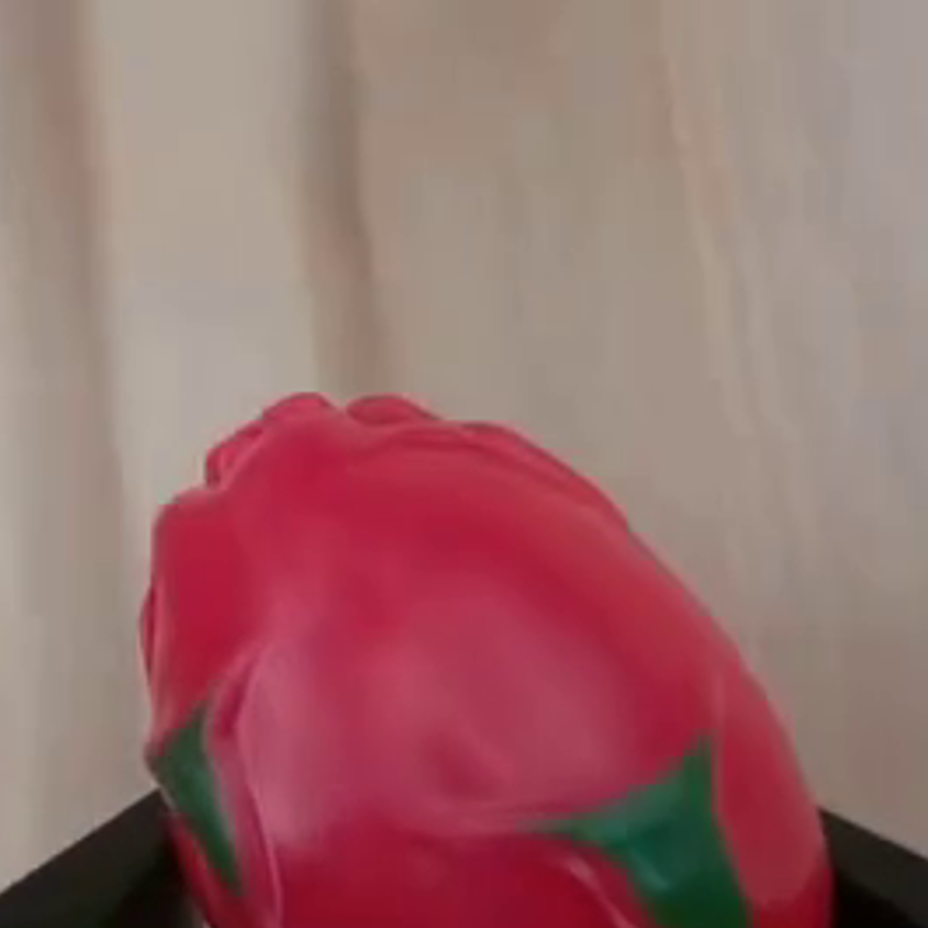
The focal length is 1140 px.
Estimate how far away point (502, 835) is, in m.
0.07
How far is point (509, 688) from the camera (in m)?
0.07
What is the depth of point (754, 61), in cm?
15.3
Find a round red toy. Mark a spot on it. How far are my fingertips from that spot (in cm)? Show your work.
Where the fingertips would meet: pixel (461, 828), depth ≈ 10.9 cm
Round red toy: pixel (474, 768), depth ≈ 7.3 cm
Forward = object depth - fingertip depth = 7.3 - 10.9 = -3.6 cm
Right of the fingertips ≈ -0.3 cm
Down from the fingertips ≈ -1.0 cm
Straight-line distance = √(forward² + right² + down²) = √((-3.6)² + (-0.3)² + (-1.0)²) = 3.7 cm
